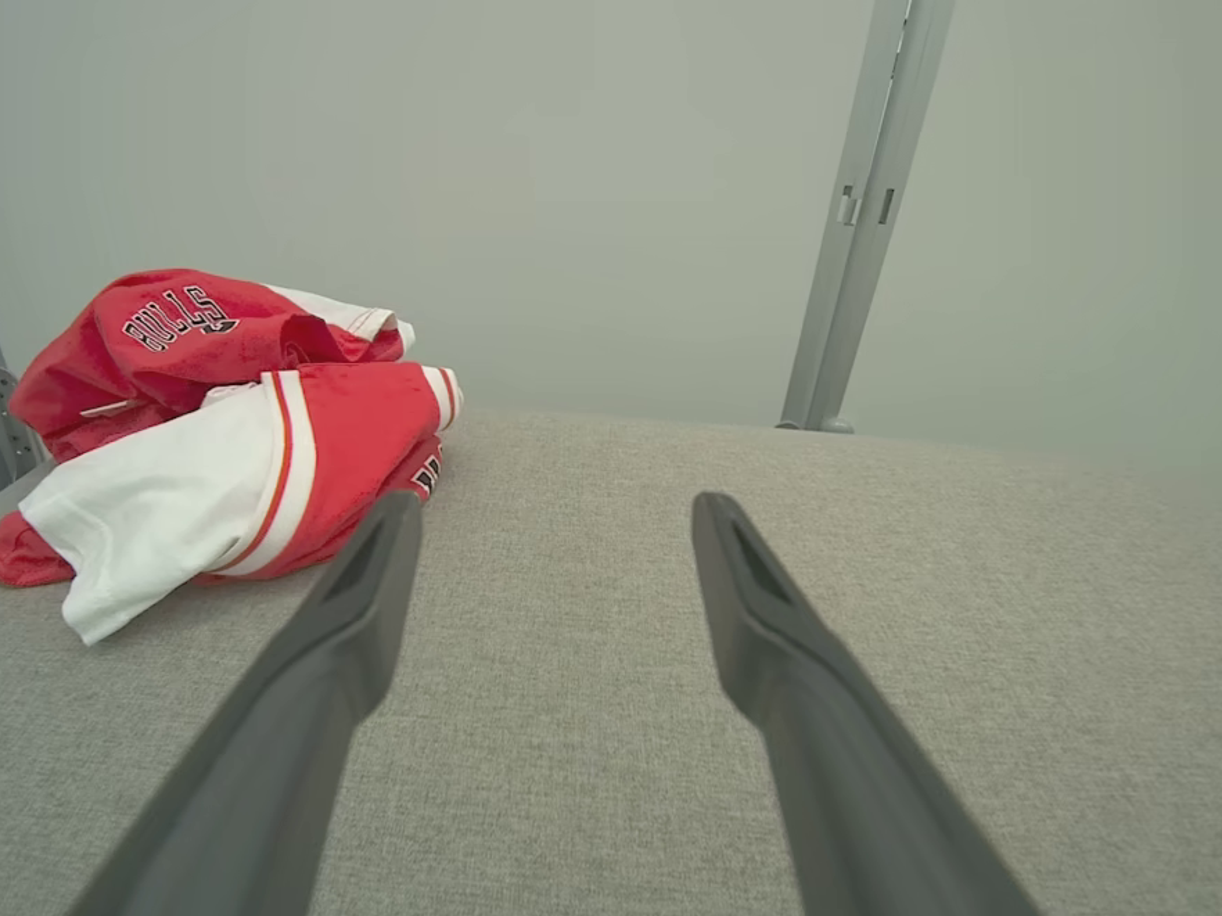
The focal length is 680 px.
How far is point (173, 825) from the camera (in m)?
0.061
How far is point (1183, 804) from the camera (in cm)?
22.9
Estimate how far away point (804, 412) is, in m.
0.710
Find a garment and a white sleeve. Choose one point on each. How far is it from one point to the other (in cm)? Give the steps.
Garment: pixel (232, 494), depth ≈ 27.7 cm
White sleeve: pixel (144, 510), depth ≈ 27.6 cm
Gap across the image ≈ 3.7 cm
Depth gap = 27.7 - 27.6 = 0.1 cm
Distance = √(gap across the image² + depth gap²) = √(3.7² + 0.1²) = 3.7 cm
